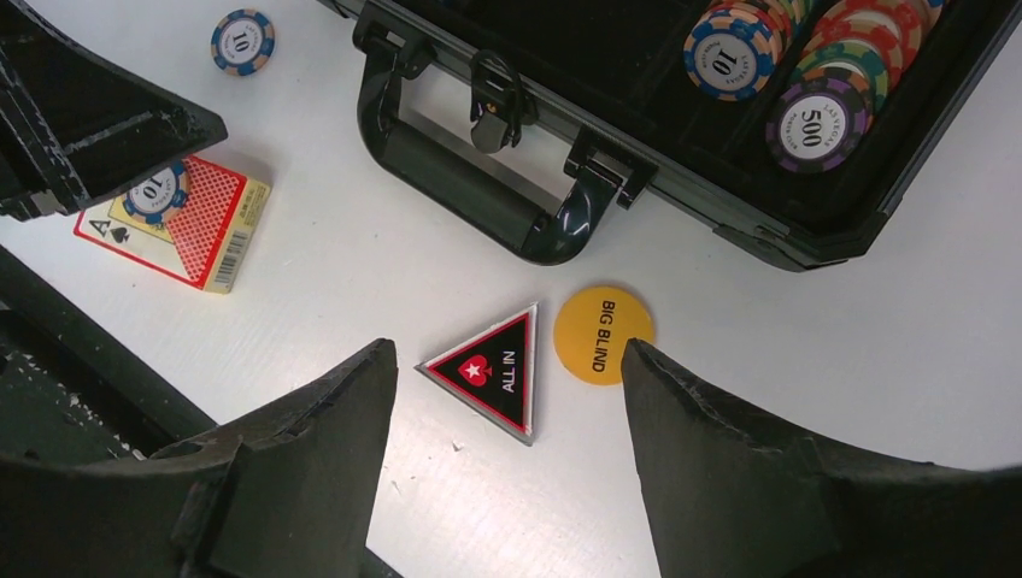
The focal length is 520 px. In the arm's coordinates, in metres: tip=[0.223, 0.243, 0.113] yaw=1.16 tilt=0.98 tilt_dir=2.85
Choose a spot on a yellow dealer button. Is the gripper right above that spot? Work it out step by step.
Yellow dealer button: pixel (605, 318)
Spot straight below the gripper: (551, 339)
Error right in the image ≈ 0.027 m
Error up in the image ≈ 0.011 m
Image right, in the arm's axes = (cos(yaw), sin(yaw)) = (cos(1.16), sin(1.16)) = (0.399, 0.917)
Image up, in the arm's axes = (-sin(yaw), cos(yaw)) = (-0.917, 0.399)
Move = error right · image right + error up · image up = 0.027 · (0.399, 0.917) + 0.011 · (-0.917, 0.399) = (0.001, 0.029) m
New position = tip + move = (0.223, 0.243) + (0.001, 0.029) = (0.224, 0.272) m
Length of the move = √(0.001² + 0.029²) = 0.029 m
Lined up (within 0.02 m)? 0.029 ≥ 0.02, so no
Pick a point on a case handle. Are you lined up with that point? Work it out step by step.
Case handle: pixel (544, 237)
Spot straight below the gripper: (551, 339)
Error right in the image ≈ -0.001 m
Error up in the image ≈ 0.048 m
Image right, in the arm's axes = (cos(yaw), sin(yaw)) = (cos(1.16), sin(1.16)) = (0.399, 0.917)
Image up, in the arm's axes = (-sin(yaw), cos(yaw)) = (-0.917, 0.399)
Move = error right · image right + error up · image up = -0.001 · (0.399, 0.917) + 0.048 · (-0.917, 0.399) = (-0.044, 0.018) m
New position = tip + move = (0.223, 0.243) + (-0.044, 0.018) = (0.179, 0.261) m
Length of the move = √((-0.044)² + 0.018²) = 0.048 m
Lined up (within 0.02 m)? 0.048 ≥ 0.02, so no
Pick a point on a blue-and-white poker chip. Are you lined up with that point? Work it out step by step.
Blue-and-white poker chip: pixel (154, 201)
Spot straight below the gripper: (551, 339)
Error right in the image ≈ -0.210 m
Error up in the image ≈ 0.074 m
Image right, in the arm's axes = (cos(yaw), sin(yaw)) = (cos(1.16), sin(1.16)) = (0.399, 0.917)
Image up, in the arm's axes = (-sin(yaw), cos(yaw)) = (-0.917, 0.399)
Move = error right · image right + error up · image up = -0.210 · (0.399, 0.917) + 0.074 · (-0.917, 0.399) = (-0.152, -0.163) m
New position = tip + move = (0.223, 0.243) + (-0.152, -0.163) = (0.071, 0.080) m
Length of the move = √((-0.152)² + (-0.163)²) = 0.223 m
Lined up (within 0.02 m)? 0.223 ≥ 0.02, so no
